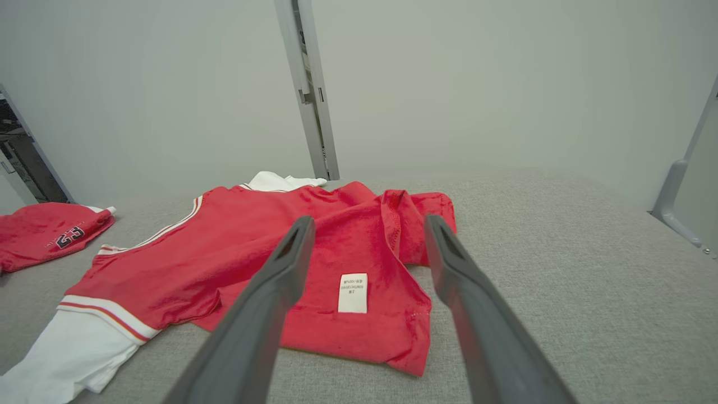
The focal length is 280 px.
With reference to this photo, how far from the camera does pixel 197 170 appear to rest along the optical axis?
2.939ft

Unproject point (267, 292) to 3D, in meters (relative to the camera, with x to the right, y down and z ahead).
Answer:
(-0.024, 0.024, 0.074)

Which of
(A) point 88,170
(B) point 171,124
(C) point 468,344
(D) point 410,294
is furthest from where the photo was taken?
(A) point 88,170

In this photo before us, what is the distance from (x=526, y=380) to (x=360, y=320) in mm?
184

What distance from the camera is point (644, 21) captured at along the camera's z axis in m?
0.574

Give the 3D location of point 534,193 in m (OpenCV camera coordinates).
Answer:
(0.253, -0.012, 0.397)

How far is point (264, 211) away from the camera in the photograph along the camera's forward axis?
1.272ft

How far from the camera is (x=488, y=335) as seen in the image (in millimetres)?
64

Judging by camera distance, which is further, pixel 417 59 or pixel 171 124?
pixel 171 124

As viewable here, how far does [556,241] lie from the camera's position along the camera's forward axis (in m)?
0.300

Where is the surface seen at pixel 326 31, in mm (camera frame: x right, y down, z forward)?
(-78, -411, 662)

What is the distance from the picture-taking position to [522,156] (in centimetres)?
75.4

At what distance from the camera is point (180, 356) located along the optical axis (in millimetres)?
235

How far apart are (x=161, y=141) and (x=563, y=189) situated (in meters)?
1.042

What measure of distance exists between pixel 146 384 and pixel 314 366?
142mm

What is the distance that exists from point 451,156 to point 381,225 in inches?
22.83

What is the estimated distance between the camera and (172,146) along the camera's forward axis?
863 mm

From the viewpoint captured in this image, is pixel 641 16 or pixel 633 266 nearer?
pixel 633 266

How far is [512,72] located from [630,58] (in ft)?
0.878

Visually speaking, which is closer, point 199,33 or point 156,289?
point 156,289

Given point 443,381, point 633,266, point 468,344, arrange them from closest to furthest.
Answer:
point 468,344, point 443,381, point 633,266

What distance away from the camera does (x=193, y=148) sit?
86.0 centimetres

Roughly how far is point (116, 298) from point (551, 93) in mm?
902
